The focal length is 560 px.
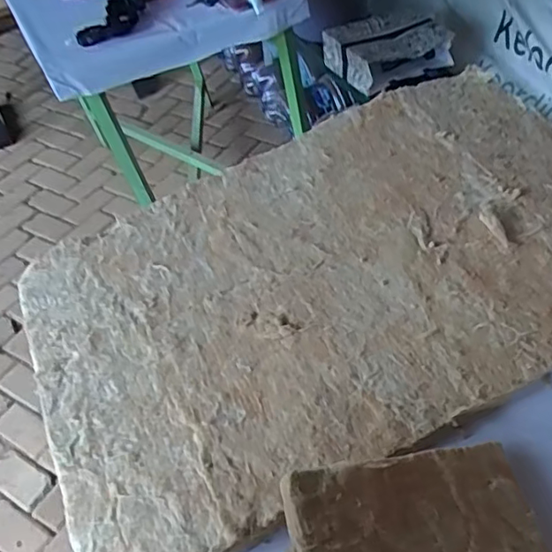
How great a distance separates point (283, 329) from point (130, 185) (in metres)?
1.786

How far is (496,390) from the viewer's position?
54.3 centimetres

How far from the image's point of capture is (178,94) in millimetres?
2665

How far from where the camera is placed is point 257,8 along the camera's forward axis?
136.6 cm

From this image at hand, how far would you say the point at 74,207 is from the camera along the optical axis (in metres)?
2.249

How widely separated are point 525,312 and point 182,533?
43.3 centimetres

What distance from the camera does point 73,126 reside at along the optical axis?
2.522m

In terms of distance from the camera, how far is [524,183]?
29.43 inches

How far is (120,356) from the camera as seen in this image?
2.236 feet

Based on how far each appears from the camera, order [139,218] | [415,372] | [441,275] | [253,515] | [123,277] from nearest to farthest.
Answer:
1. [253,515]
2. [415,372]
3. [441,275]
4. [123,277]
5. [139,218]

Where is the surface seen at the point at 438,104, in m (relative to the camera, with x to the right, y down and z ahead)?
(0.263, -0.266, 0.912)

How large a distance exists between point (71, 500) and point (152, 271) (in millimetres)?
303

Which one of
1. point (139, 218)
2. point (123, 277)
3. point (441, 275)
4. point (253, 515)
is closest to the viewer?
point (253, 515)

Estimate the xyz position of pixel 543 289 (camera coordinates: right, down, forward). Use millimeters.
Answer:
(311, 15, 615)

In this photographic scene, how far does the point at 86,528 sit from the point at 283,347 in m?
0.271

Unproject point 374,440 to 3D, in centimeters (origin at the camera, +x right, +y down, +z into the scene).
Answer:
(10.0, 16.6, 53.6)

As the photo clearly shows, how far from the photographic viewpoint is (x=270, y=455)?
552 millimetres

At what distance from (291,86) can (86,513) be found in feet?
6.787

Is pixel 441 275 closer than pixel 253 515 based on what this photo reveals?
No

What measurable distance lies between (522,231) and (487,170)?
13.5 centimetres

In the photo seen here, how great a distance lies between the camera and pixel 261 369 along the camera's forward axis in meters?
0.626

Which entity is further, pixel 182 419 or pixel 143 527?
pixel 182 419

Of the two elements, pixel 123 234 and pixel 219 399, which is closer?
pixel 219 399
